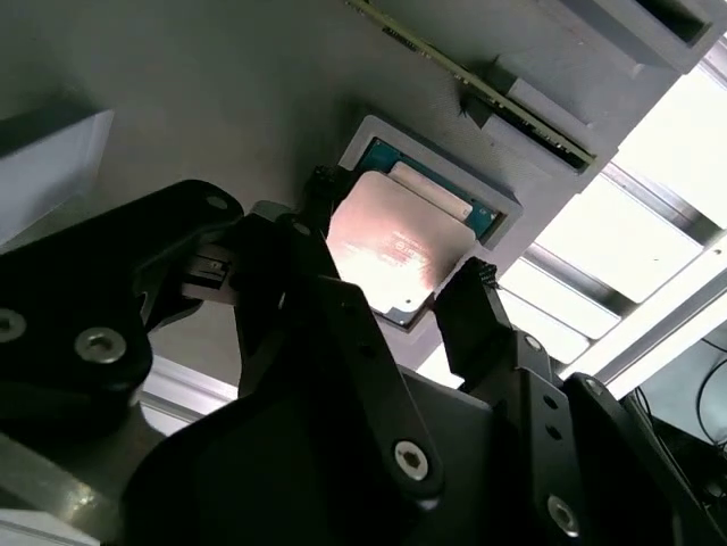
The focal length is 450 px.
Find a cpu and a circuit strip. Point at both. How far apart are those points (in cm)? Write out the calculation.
Cpu: at (392, 251), depth: about 14.5 cm
Circuit strip: at (451, 65), depth: about 11.2 cm
Difference across the image: about 4.7 cm
Depth difference = 14.5 - 11.2 = 3.3 cm
Total distance = sqrt(difference across the image^2 + depth difference^2) = sqrt(4.7^2 + 3.3^2) = 5.7 cm
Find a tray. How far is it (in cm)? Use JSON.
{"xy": [228, 92], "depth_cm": 13.4}
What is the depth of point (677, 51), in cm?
10.5
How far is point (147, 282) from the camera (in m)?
0.08
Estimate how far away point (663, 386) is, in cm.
118.6
